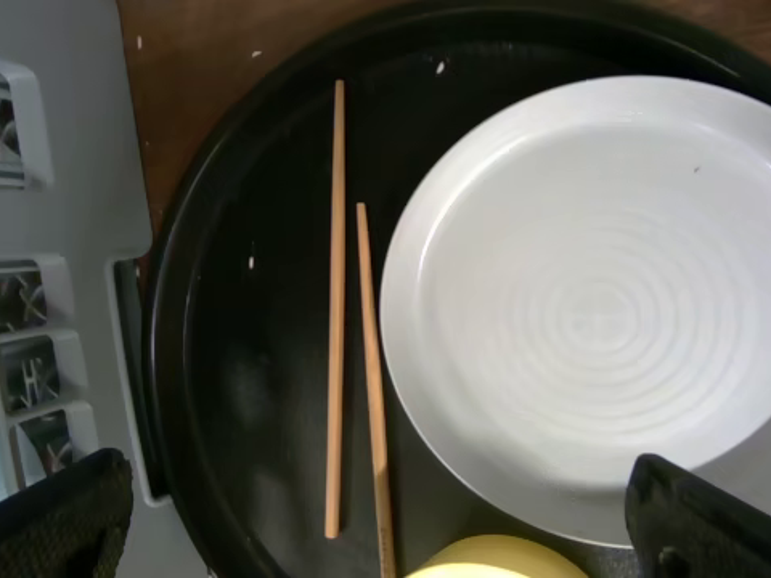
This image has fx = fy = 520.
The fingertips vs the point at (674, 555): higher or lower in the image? The fingertips are higher in the image.
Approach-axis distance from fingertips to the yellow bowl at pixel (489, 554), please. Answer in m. Around 0.083 metres forward.
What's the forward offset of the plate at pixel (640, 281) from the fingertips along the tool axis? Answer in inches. 5.0 inches ahead.
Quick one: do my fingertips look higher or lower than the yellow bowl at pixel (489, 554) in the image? The fingertips are higher in the image.
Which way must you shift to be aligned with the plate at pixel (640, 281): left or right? Looks like right.
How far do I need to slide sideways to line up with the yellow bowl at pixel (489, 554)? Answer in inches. Close to 1.9 inches to the right.
